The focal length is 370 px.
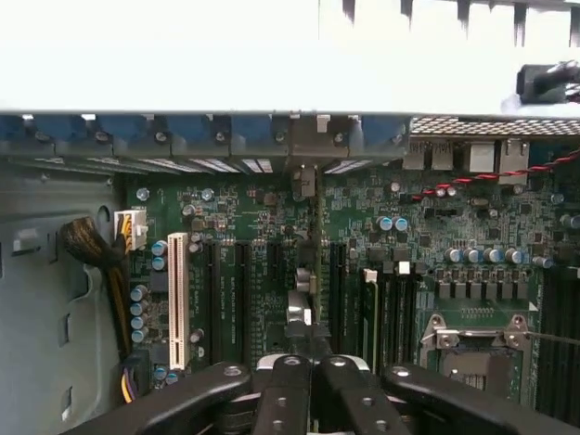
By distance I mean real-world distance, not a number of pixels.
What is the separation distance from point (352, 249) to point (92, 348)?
16.7 centimetres

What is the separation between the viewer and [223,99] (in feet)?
0.28

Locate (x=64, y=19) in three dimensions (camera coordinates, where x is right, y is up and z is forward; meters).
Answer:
(-0.136, 0.119, 0.217)

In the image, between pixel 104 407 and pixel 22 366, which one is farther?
pixel 104 407

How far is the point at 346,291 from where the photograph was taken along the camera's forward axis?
0.24 metres

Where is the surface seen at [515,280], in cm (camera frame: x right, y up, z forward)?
(15.1, -4.2, 24.3)

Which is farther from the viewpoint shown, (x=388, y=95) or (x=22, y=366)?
(x=22, y=366)

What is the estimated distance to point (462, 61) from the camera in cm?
8.6

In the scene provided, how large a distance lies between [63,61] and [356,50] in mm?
68

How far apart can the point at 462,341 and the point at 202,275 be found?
0.589 ft

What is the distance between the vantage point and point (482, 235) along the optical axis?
0.24 meters

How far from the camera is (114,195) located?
0.761 feet

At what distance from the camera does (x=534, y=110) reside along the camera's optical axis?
89 millimetres

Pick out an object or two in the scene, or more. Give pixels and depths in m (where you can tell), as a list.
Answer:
- gpu (307,298)
- green motherboard (260,219): 0.238 m
- processor socket (479,339): 0.244 m

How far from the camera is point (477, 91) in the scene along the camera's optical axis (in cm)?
8.8

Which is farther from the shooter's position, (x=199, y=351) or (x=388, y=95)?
(x=199, y=351)

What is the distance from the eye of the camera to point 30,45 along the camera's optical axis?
0.08 meters

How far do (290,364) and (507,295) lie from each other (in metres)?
0.19
